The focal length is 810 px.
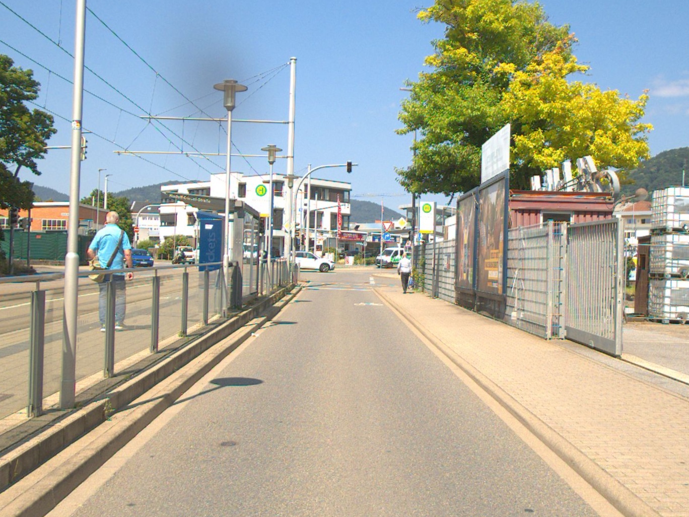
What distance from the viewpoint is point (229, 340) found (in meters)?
13.9

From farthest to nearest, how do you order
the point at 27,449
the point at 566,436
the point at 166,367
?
the point at 166,367
the point at 566,436
the point at 27,449

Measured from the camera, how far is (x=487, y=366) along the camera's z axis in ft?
37.1

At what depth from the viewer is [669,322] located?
20476 mm

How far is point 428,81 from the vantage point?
36.9 meters

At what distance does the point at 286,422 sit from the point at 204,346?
4765 mm

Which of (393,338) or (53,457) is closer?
(53,457)

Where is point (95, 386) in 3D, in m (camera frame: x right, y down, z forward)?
(-2.36, 1.15, 7.77)

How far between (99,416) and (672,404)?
5535mm

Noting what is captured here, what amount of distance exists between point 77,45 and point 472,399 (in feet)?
17.3

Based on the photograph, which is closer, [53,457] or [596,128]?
[53,457]

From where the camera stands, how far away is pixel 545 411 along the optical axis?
7.77m

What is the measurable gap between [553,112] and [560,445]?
26.8m

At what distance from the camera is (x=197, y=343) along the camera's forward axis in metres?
11.7

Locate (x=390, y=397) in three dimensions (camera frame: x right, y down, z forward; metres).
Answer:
(0.51, 1.49, 9.10)

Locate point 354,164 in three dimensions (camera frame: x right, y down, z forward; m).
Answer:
(0.53, -4.93, 44.52)

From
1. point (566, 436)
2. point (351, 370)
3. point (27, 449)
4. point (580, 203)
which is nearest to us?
point (27, 449)

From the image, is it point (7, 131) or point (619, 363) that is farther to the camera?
point (7, 131)

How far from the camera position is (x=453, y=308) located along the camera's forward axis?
23.5 metres

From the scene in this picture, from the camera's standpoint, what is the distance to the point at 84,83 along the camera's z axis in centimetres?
673

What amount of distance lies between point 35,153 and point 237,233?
25.1 m

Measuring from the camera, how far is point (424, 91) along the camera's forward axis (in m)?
35.4

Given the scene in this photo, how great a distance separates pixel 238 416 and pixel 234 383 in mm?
1883
